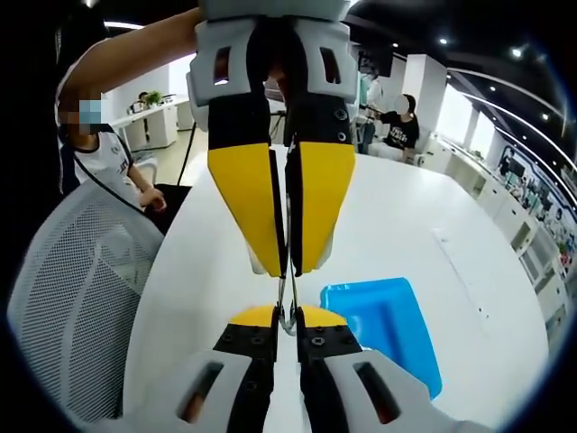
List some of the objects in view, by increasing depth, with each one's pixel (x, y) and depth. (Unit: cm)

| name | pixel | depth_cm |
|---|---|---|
| blue plastic tray | [384, 316] | 21.7 |
| green potted plant | [152, 98] | 214.1 |
| white desk | [162, 120] | 221.9 |
| white cabinet | [437, 157] | 225.8 |
| white cabinet | [162, 124] | 226.0 |
| white cabinet | [185, 118] | 297.2 |

